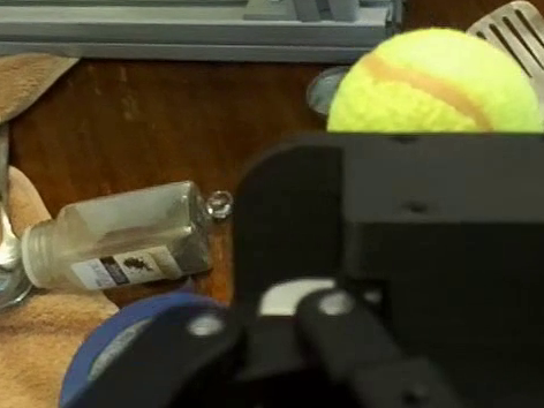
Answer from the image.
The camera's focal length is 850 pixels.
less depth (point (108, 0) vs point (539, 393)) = point (539, 393)
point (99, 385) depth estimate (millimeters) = 107
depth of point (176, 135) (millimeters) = 585
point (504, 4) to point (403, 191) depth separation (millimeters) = 436
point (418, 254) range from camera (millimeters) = 134
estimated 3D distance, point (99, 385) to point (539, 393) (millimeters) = 73
